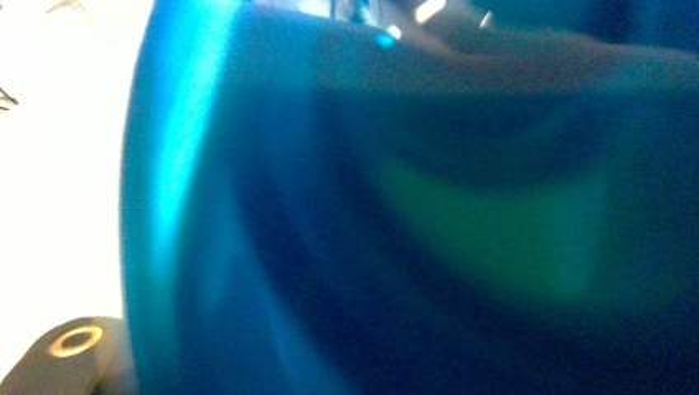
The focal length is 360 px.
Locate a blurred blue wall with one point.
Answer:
[396,216]

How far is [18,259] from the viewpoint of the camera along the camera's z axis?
0.761 feet

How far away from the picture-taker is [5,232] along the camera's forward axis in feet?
0.79

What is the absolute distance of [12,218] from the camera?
0.798 ft
